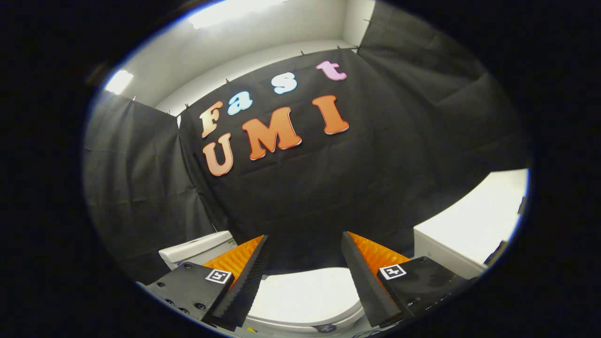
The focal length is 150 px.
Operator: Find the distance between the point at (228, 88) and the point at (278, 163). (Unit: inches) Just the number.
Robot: 42.4
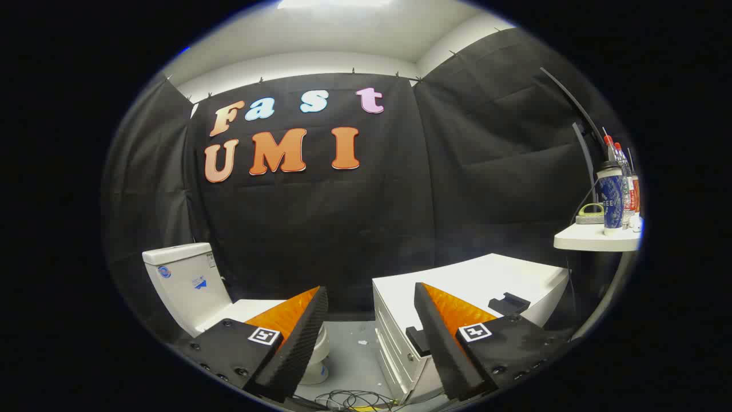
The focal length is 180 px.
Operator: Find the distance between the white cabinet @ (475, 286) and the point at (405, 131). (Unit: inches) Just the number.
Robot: 48.5
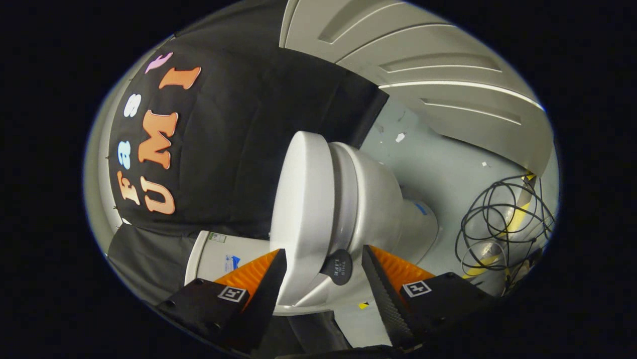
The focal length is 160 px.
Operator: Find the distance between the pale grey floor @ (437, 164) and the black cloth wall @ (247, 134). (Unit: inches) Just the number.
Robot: 41.9
